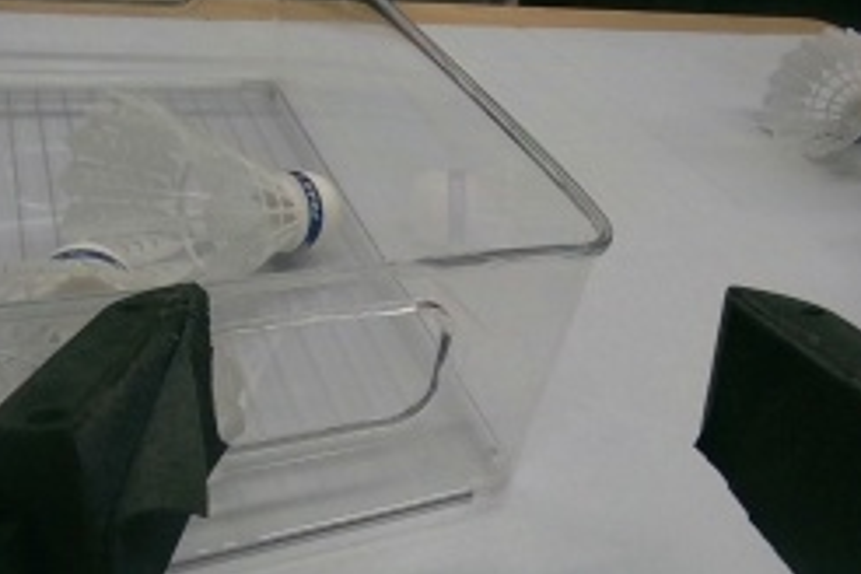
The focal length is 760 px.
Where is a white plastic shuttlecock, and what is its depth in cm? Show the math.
Location: (827, 103)
Edge pixels: (799, 47), (847, 144)
Size in pixels = sqrt((847 - 799)**2 + (144 - 47)**2) = 108 px
Real size ~ 6.0 cm
Depth = focal length * real size / size in pixels = 760 * 6.0 / 108 = 42.2 cm
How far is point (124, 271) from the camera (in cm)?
19.4
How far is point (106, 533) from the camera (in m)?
0.075
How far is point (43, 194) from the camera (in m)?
0.265
